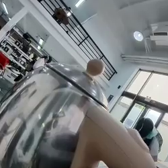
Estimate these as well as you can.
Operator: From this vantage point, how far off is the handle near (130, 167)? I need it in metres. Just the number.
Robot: 0.056
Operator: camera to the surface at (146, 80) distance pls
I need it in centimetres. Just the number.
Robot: 432.3
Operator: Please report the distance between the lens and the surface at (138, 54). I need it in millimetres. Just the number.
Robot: 5170
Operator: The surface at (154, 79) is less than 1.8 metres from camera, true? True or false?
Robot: false
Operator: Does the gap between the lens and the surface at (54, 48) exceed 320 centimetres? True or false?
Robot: true
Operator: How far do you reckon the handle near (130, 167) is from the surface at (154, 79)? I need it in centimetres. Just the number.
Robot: 516.5
